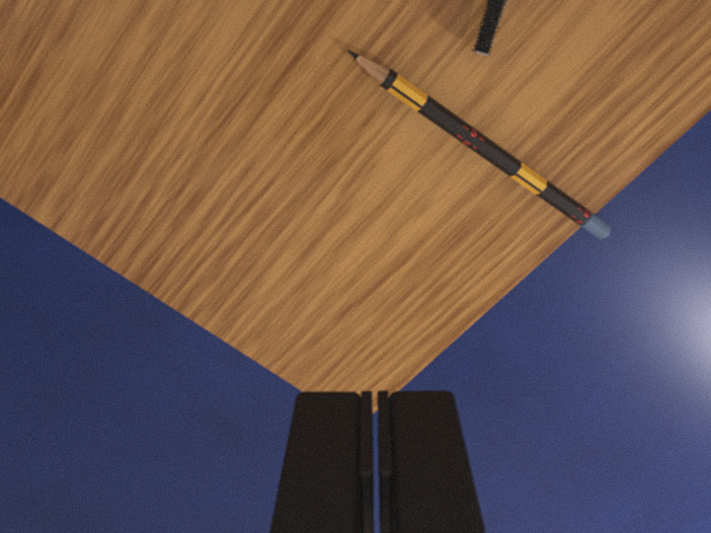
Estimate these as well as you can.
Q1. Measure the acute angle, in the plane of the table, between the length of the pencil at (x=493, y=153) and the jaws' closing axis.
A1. 35 degrees

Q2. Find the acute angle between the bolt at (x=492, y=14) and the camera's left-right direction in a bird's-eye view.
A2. 77 degrees

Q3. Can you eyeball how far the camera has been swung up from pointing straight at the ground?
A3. 26 degrees

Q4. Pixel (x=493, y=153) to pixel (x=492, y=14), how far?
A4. 0.05 metres

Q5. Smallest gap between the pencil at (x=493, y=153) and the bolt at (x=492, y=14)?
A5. 0.02 metres

